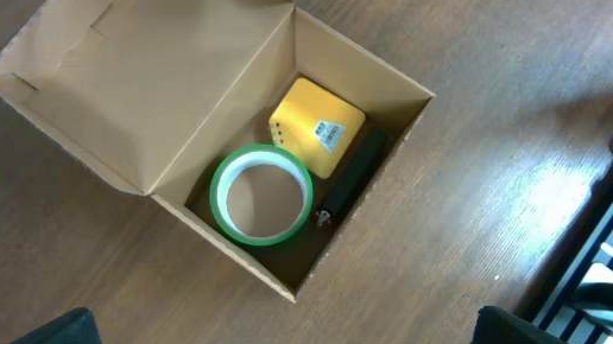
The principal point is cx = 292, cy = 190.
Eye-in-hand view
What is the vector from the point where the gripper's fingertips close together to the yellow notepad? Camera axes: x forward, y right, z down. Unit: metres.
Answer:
0.285, 0.025, -0.101
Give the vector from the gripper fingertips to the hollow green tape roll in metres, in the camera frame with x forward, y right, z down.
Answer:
0.253, -0.035, -0.065
